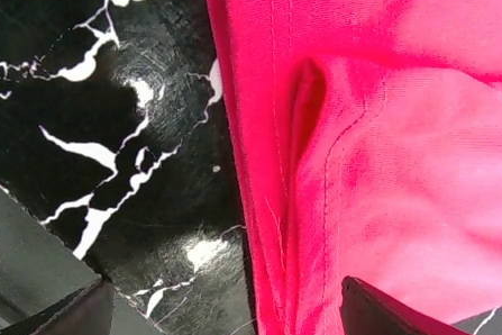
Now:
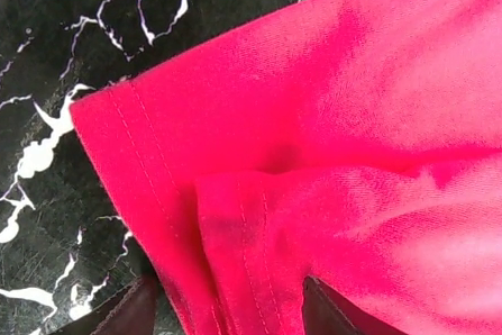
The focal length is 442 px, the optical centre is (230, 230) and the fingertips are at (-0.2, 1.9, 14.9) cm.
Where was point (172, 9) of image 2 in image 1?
out of view
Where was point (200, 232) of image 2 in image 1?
[294, 112]
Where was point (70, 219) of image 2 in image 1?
[155, 69]
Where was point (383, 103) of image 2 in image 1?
[474, 15]
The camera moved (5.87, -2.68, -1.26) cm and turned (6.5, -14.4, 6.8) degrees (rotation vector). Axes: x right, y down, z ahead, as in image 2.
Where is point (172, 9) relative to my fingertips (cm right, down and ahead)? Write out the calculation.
Match in image 1: out of view, so can't triangulate
Depth: about 13.0 cm
Right of the camera = (x - centre x) * depth / focal length = (172 - 230) * 13.0 / 442 = -1.7 cm
Down from the camera = (y - centre y) * depth / focal length = (9 - 230) * 13.0 / 442 = -6.5 cm
From the fingertips = (right, down, depth) - fingertips = (-1.7, -6.5, 13.0) - (-0.2, 1.9, 14.9) = (-1.5, -8.4, -1.9) cm
Between the fingers? no
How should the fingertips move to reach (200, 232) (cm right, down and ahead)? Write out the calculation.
Match in image 1: (294, 112)
Lens distortion: small
Corrected for the turn = (294, 112) rotated by (-6.5, 14.4, -6.8) degrees = (398, 145)
Disparity in x = 398 - 200 = 198 px
Pixels from centre = 398 - 230 = 168 px
Depth = (focal length * move right - pixels from centre * move ahead) / disparity = (442 * 5.87 - 168 * (-1.26)) / 198 = (2594.54 - (-211.68)) / 198 = 2806.22 / 198 = 14.2 cm
Right of the camera = (x - centre x) * depth / focal length = (200 - 230) * 14.2 / 442 = -1.0 cm
Down from the camera = (y - centre y) * depth / focal length = (232 - 230) * 14.2 / 442 = 0.1 cm
From the fingertips = (right, down, depth) - fingertips = (-1.0, 0.1, 14.2) - (-0.2, 1.9, 14.9) = (-0.8, -1.8, -0.7) cm
Between the fingers? no
